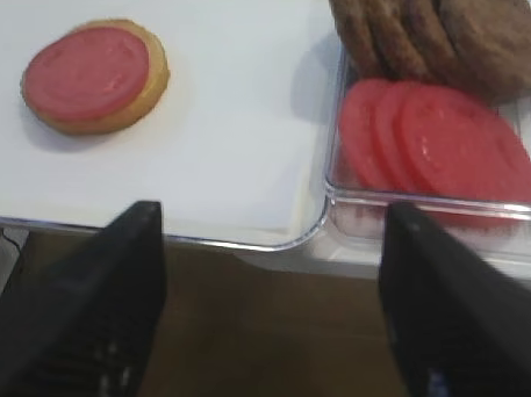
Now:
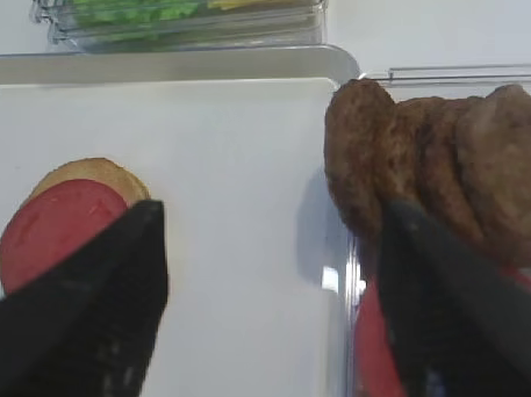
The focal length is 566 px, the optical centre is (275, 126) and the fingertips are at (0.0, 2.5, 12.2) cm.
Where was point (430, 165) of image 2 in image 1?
out of view
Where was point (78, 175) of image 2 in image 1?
[102, 25]
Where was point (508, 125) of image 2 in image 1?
out of view
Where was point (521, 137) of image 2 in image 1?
out of view
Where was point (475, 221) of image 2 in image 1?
[448, 41]
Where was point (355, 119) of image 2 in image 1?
out of view
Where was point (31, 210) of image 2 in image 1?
[58, 46]
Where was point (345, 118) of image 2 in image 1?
out of view
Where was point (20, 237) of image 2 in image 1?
[45, 63]
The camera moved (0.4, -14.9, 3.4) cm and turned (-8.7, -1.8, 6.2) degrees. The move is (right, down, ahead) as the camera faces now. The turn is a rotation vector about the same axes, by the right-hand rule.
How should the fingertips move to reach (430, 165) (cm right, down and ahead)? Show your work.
Same point in image 1: out of view, so can't triangulate
Depth by eye ≈ 27.4 cm
Right of the camera = (x - centre x) × depth / focal length = (430 - 275) × 27.4 / 566 = 7.5 cm
Down from the camera = (y - centre y) × depth / focal length = (165 - 126) × 27.4 / 566 = 1.9 cm
From the fingertips = (right, down, depth) - fingertips = (7.5, 1.9, 27.4) - (0.0, 2.5, 12.2) = (7.5, -0.6, 15.2) cm
Is that point where the fingertips would close? no
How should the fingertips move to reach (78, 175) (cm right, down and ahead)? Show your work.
Same point in image 1: (102, 25)
Lens distortion: small
With the camera's turn undone = (102, 25) rotated by (8.7, 1.8, -6.2) degrees = (100, -46)
Disparity in y = -46 - 175 = -221 px
Pixels from centre = -46 - 126 = -172 px
Depth = (focal length × move down - pixels from centre × move ahead) / disparity = (566 × (-14.9) - (-172) × 3.4) / (-221) = (-8433.4 - (-584.8)) / (-221) = -7848.6 / (-221) = 35.5 cm
Right of the camera = (x - centre x) × depth / focal length = (78 - 275) × 35.5 / 566 = -12.4 cm
Down from the camera = (y - centre y) × depth / focal length = (175 - 126) × 35.5 / 566 = 3.1 cm
From the fingertips = (right, down, depth) - fingertips = (-12.4, 3.1, 35.5) - (0.0, 2.5, 12.2) = (-12.4, 0.6, 23.3) cm
Is that point where the fingertips would close? no
